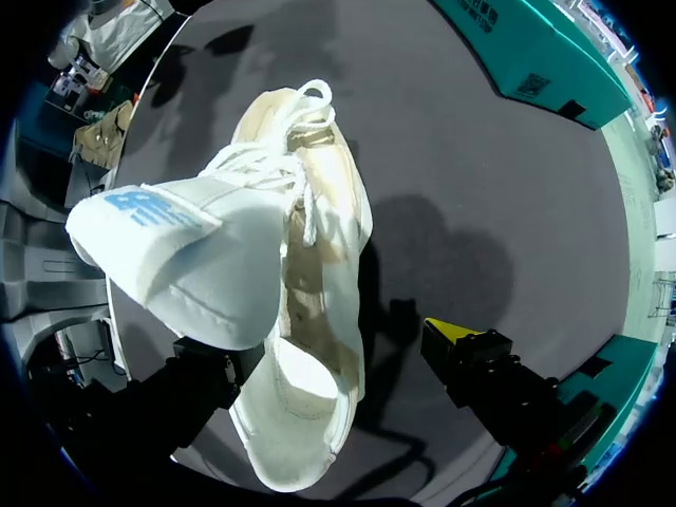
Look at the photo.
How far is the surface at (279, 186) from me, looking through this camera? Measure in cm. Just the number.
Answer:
9.4
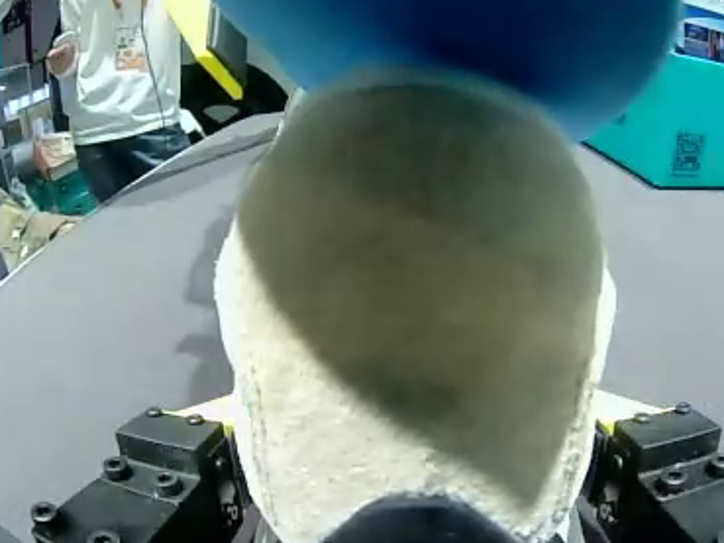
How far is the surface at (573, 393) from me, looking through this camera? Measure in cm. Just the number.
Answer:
6.2
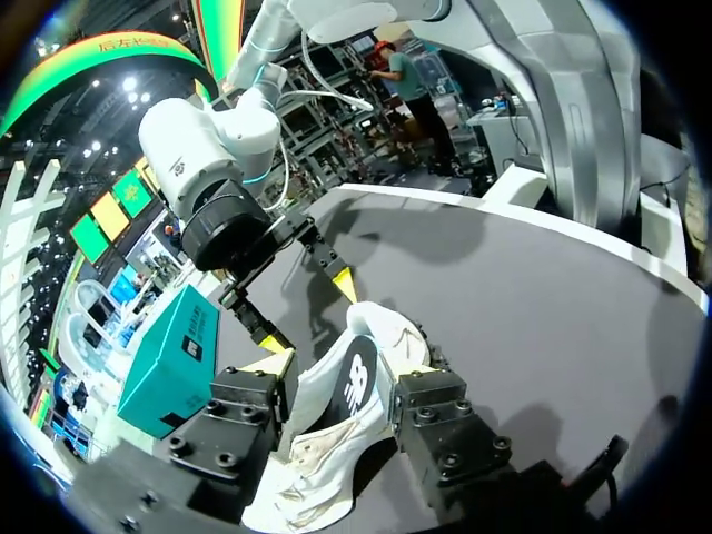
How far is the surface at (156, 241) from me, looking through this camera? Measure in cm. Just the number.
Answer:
473.4
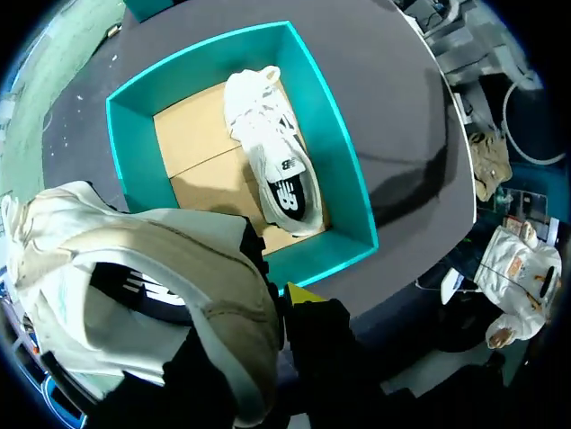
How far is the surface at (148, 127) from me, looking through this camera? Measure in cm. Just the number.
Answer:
26.4
